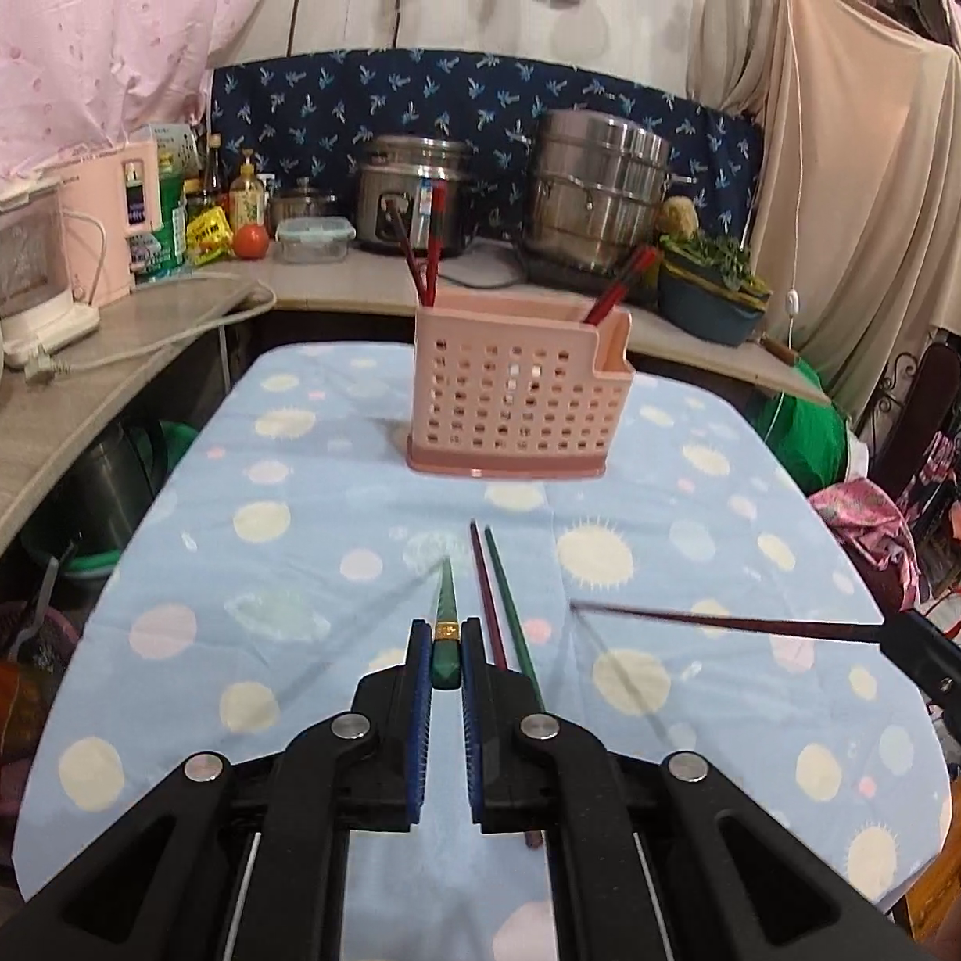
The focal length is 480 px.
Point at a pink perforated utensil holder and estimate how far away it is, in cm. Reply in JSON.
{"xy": [511, 396], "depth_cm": 37.2}
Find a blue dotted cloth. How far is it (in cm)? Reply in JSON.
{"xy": [328, 501], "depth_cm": 37.6}
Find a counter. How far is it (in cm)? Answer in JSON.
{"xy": [93, 368], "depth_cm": 38.7}
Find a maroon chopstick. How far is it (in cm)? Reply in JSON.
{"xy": [488, 591], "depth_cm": 32.4}
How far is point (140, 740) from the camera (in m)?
0.209
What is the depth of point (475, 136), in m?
0.920
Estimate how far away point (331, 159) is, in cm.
97.9
